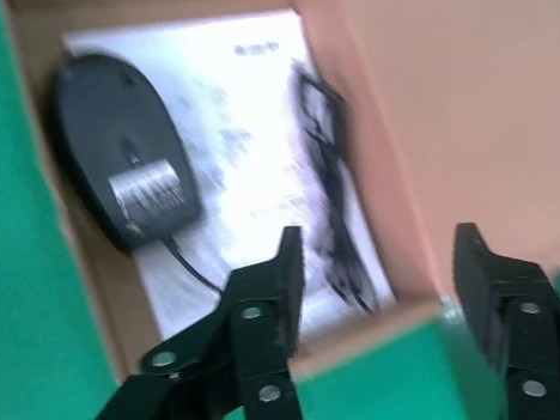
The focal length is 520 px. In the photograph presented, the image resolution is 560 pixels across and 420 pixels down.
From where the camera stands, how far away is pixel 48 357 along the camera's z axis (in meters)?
0.285

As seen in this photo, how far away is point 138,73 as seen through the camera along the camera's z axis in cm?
31.1

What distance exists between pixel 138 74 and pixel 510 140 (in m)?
0.232

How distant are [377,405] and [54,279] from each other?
0.210 m

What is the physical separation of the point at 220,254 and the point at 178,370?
21.7 centimetres

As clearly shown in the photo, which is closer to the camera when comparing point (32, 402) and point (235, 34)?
point (32, 402)

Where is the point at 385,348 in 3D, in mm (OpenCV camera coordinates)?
(73, 95, 346)

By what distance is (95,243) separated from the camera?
0.301 meters

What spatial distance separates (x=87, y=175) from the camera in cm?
28.9

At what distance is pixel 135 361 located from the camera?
29.4 cm

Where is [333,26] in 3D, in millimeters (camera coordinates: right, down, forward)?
(34, -112, 324)

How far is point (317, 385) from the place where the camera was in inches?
12.81

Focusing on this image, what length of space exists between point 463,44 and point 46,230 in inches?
10.67

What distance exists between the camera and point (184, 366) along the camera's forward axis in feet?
0.340

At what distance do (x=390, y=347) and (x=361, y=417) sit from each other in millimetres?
50

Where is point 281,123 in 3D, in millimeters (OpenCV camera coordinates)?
(3, -56, 346)

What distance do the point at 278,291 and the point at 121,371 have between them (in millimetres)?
192

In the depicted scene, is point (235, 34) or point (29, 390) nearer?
point (29, 390)

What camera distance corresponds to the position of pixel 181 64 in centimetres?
33.4

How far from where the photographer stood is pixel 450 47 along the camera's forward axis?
0.325m
